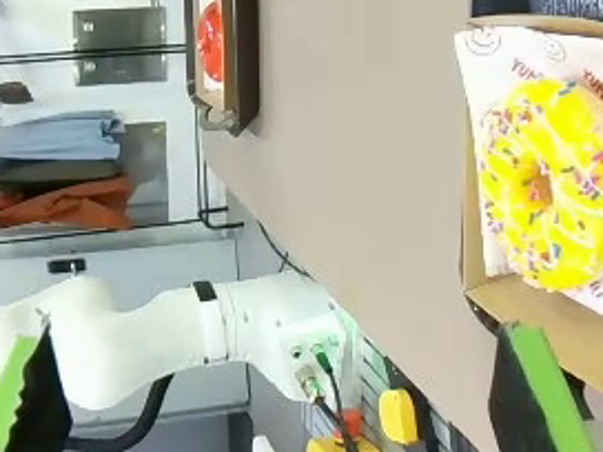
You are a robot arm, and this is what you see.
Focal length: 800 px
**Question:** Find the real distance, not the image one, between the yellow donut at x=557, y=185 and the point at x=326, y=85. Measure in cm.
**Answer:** 37.7 centimetres

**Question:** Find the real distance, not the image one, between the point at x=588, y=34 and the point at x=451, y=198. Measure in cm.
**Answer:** 20.0 centimetres

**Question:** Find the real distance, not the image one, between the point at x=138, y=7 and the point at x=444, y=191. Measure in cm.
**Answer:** 405.9 centimetres

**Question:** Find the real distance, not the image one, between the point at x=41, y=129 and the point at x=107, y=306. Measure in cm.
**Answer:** 355.3 centimetres

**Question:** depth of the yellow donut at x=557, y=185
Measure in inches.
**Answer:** 12.8 inches

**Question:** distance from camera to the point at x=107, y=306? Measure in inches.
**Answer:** 39.9 inches

